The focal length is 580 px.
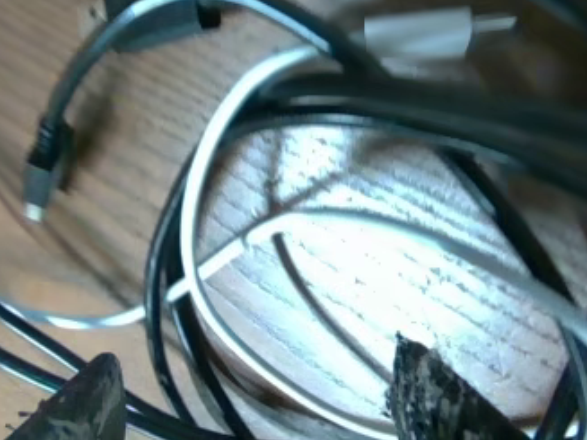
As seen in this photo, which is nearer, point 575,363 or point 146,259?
point 575,363

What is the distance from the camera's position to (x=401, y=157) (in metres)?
0.118

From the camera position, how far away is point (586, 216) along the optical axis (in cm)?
10.8

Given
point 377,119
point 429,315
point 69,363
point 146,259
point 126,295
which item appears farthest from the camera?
point 69,363

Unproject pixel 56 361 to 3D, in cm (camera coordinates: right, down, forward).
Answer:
(-8.7, 5.2, 20.8)

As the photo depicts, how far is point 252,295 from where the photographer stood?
15.2 cm

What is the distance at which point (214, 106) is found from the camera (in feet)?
0.435

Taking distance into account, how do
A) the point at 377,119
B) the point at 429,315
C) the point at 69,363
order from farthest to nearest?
the point at 69,363 → the point at 429,315 → the point at 377,119

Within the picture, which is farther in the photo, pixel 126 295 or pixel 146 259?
pixel 126 295

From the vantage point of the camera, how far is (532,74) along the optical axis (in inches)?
4.01

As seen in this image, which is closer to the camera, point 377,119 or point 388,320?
point 377,119

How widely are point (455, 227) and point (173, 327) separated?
0.293 feet

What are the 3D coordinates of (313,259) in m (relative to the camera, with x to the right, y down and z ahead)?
(0.004, 0.009, 0.138)

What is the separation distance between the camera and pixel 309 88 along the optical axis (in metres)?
0.107

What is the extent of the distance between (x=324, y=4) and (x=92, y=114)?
72 mm

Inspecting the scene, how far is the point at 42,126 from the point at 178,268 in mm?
52

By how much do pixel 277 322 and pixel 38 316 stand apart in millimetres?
100

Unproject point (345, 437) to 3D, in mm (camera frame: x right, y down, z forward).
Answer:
(13, 58, 159)

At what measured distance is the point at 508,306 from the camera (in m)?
0.122

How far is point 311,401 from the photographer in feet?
0.509

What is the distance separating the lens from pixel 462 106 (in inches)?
3.85

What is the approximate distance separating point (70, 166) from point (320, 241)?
0.254ft

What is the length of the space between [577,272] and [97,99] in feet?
0.382
